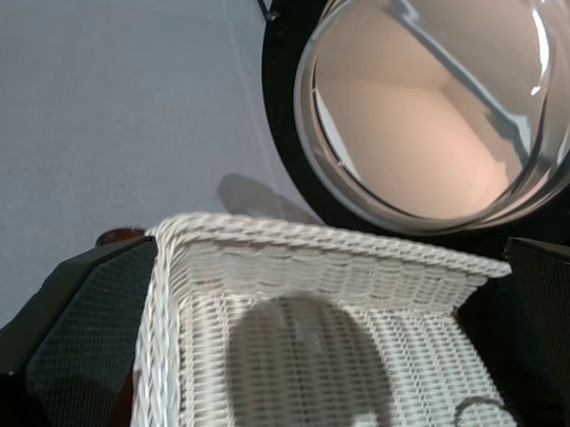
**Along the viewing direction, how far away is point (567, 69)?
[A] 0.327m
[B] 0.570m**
A

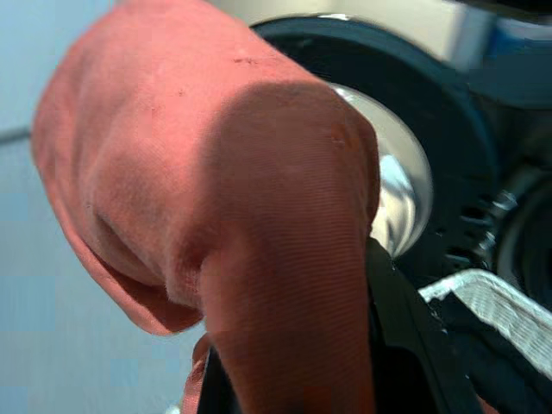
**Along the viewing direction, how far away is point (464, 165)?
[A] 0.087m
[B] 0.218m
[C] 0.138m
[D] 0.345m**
D

